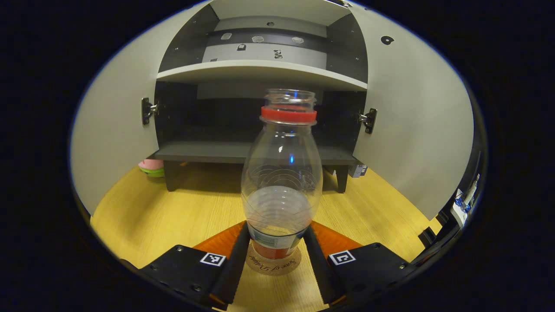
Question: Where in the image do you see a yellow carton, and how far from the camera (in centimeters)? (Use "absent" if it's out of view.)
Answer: absent

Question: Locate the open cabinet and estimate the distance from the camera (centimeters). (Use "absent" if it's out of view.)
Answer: (260, 73), 24.4 centimetres

